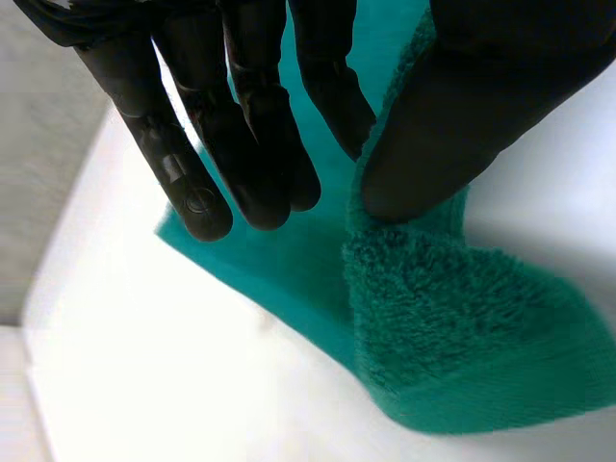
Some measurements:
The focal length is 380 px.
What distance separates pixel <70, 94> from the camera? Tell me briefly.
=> Measured from the camera, pixel <70, 94> is 61.7 centimetres away.
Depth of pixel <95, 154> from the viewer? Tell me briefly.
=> From the lens, pixel <95, 154> is about 62.8 centimetres away.
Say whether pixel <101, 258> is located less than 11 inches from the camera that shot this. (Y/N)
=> N
